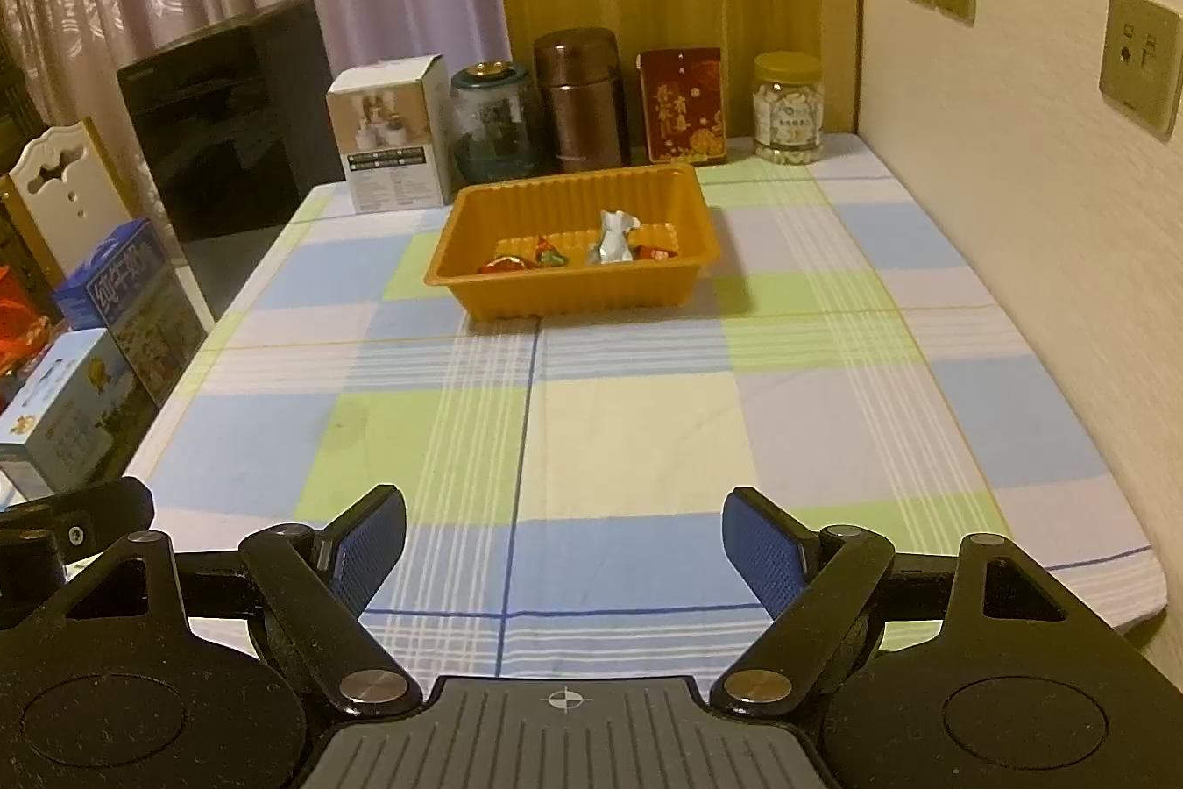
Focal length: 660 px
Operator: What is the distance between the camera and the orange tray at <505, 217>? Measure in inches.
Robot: Approx. 29.4 in
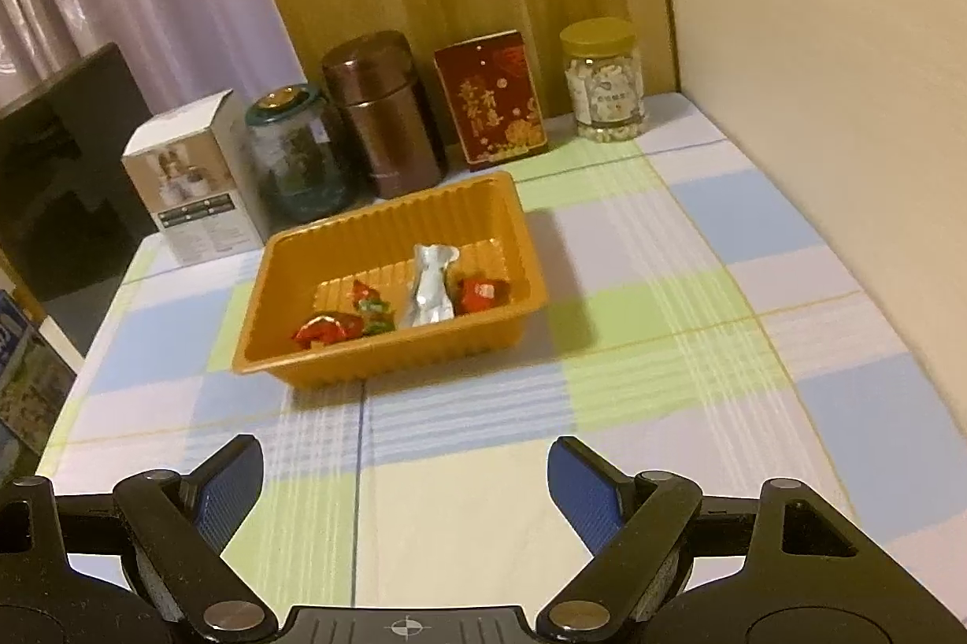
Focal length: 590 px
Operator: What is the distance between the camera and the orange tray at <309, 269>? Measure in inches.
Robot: Approx. 25.2 in
